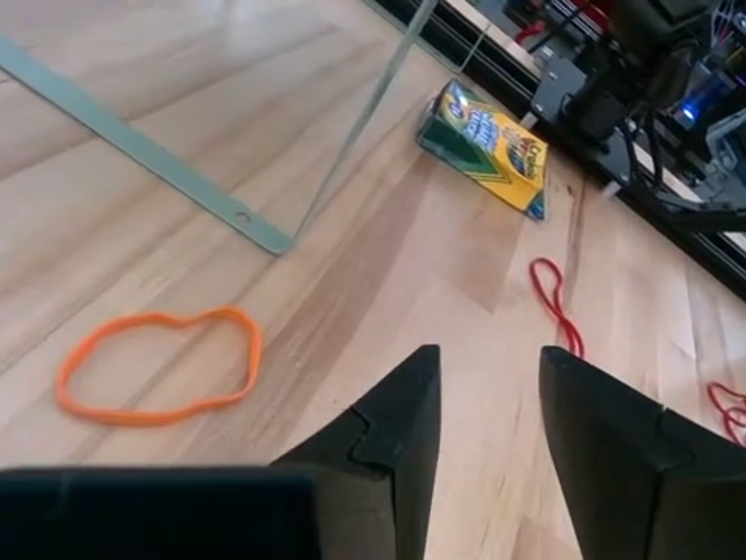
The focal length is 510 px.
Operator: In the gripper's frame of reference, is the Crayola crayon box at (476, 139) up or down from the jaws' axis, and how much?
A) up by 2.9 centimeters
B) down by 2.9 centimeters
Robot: A)
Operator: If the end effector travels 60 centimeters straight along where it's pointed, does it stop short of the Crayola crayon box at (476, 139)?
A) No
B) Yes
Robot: A)
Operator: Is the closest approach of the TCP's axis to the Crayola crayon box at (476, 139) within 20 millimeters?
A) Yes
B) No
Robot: B)
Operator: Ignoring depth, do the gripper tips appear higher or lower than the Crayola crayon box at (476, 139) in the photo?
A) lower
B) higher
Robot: A)
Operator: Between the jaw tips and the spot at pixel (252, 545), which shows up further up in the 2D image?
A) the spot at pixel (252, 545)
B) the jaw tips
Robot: B)
